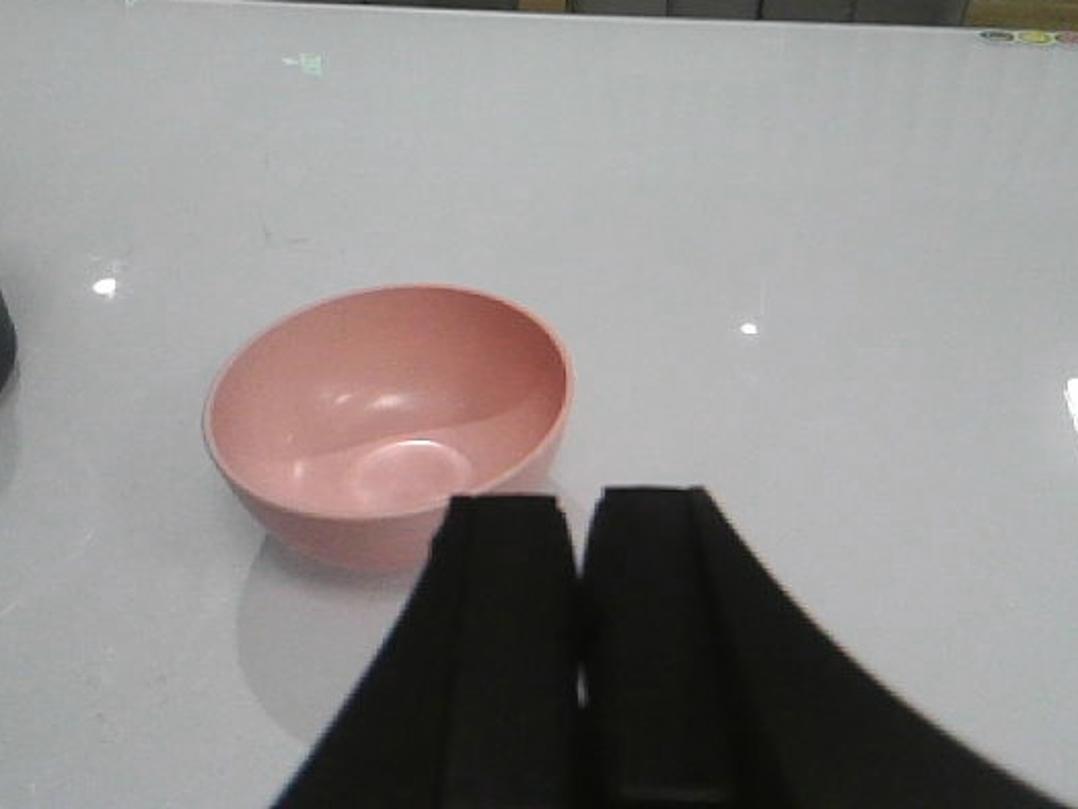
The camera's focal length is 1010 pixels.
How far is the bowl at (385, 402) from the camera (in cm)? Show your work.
Physical size ≈ 13.0 cm
Edges: (250, 507), (536, 318)
Apparent size = √((536 − 250)² + (507 − 318)²) = 343 px
Depth = focal length × physical size ÷ apparent size = 1010 × 13.0 ÷ 343 = 38.3 cm
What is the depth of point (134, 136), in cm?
69.1
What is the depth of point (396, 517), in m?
0.32
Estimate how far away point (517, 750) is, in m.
0.08
